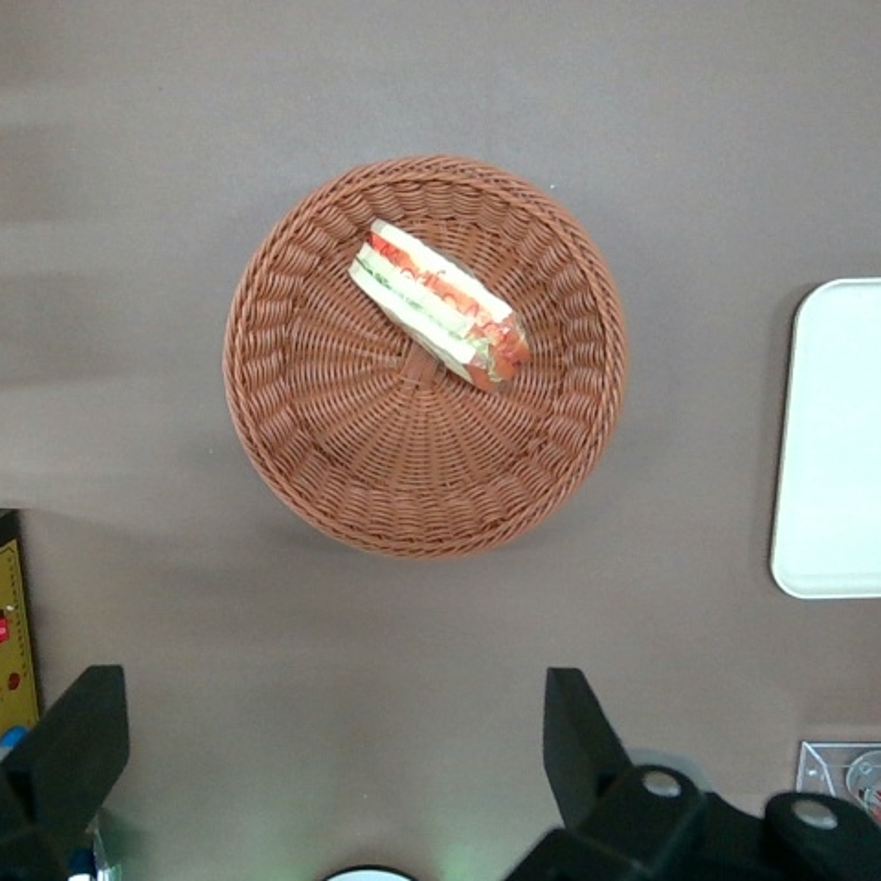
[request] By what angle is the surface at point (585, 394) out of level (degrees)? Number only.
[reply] 61
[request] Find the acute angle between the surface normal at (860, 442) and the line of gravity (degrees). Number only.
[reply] 0
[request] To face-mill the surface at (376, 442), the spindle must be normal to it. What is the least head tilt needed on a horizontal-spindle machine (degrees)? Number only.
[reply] 89
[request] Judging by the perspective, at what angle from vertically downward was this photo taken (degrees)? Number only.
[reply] 13
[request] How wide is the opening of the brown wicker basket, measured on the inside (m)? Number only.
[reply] 0.275
